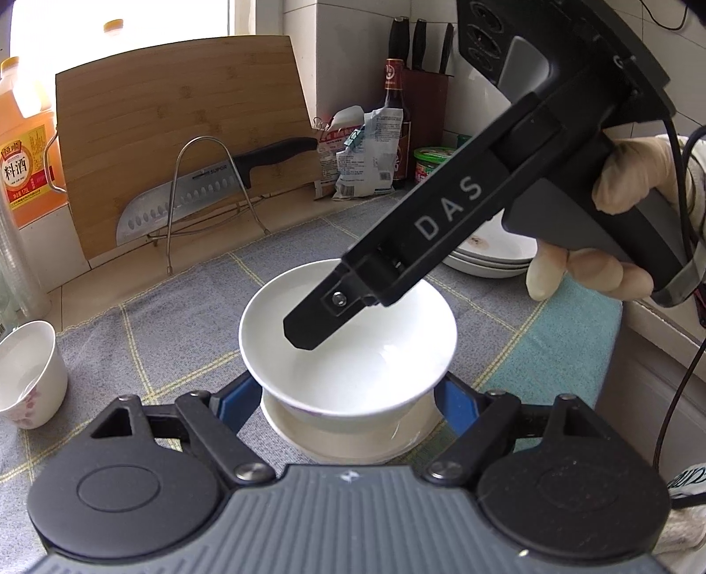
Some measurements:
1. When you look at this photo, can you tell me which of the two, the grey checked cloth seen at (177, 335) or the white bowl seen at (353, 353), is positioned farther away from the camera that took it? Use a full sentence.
Of the grey checked cloth seen at (177, 335) and the white bowl seen at (353, 353), the more distant from the viewpoint is the grey checked cloth.
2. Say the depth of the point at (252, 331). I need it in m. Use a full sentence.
The estimated depth of the point at (252, 331) from the camera is 0.152 m.
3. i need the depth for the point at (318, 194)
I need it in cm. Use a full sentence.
Seen from the camera, the point at (318, 194) lies at a depth of 52.8 cm.
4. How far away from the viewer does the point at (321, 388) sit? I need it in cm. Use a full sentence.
From the viewpoint of this photo, the point at (321, 388) is 16.3 cm away.
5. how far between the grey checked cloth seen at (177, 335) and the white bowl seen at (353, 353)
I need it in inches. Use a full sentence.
The distance from the grey checked cloth seen at (177, 335) to the white bowl seen at (353, 353) is 7.5 in.
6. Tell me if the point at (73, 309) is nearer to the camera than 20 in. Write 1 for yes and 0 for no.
1
